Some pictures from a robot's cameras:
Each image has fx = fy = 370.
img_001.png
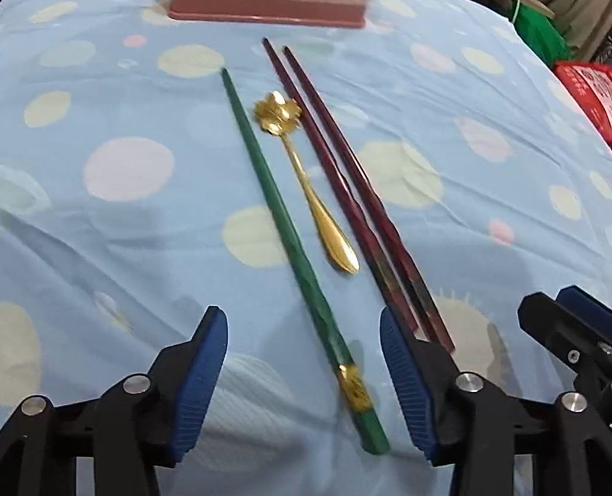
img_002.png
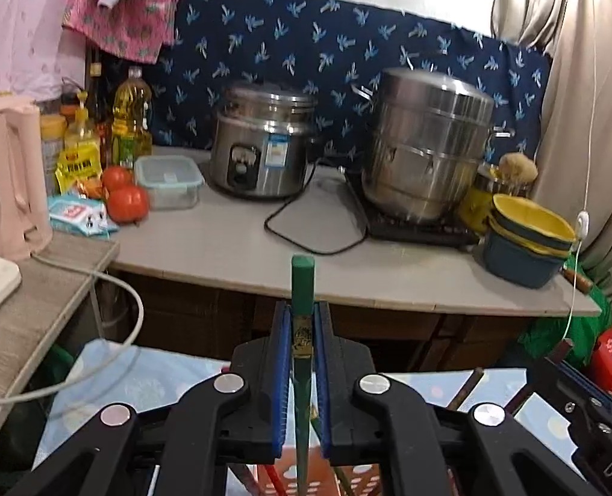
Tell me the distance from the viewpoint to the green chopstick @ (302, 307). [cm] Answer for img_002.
11.1 centimetres
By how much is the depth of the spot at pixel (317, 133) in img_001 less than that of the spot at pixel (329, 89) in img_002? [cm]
79.1 centimetres
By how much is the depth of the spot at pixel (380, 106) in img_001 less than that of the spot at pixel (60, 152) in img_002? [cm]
41.3 centimetres
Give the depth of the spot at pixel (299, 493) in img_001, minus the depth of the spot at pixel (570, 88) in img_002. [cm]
-69.0 centimetres
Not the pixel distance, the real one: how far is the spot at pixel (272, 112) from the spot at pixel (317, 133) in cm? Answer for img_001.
2.9 centimetres
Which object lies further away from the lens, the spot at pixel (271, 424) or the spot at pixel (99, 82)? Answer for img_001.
the spot at pixel (99, 82)
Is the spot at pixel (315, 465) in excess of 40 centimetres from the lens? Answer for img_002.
no
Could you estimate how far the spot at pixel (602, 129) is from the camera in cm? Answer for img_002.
83.7 centimetres
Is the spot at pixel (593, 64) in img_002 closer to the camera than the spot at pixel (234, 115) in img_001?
no
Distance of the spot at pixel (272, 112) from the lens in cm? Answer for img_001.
20.3 centimetres
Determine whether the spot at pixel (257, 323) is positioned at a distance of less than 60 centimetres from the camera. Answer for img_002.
no
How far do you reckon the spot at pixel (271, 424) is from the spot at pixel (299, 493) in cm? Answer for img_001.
3.0 centimetres
